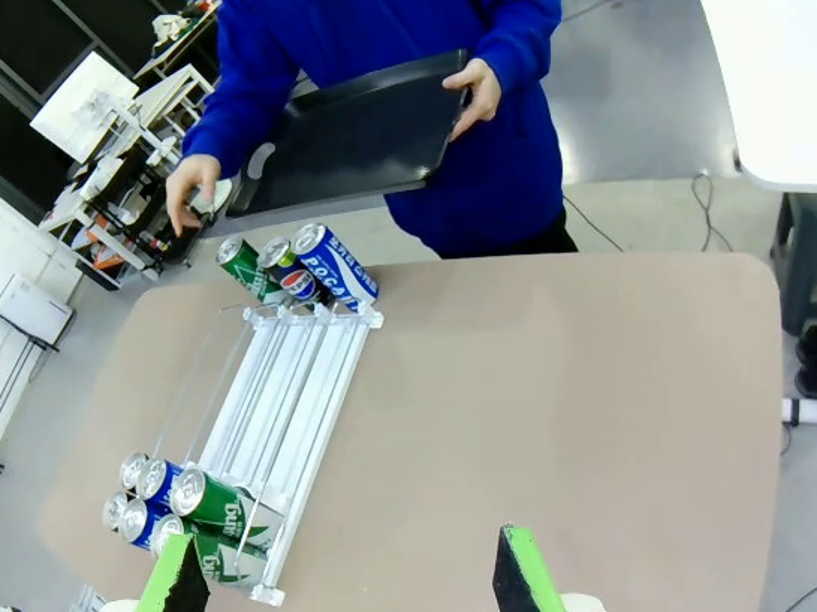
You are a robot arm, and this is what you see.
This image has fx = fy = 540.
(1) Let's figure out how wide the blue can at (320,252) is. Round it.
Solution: 5 cm.
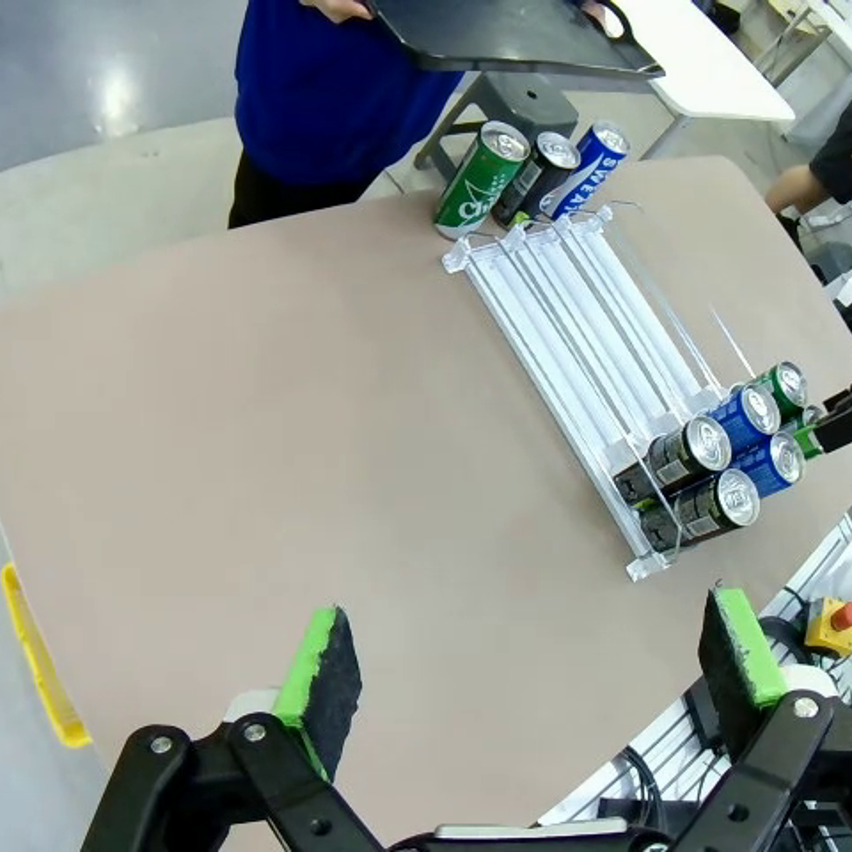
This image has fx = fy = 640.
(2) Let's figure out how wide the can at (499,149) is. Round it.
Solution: 5 cm.
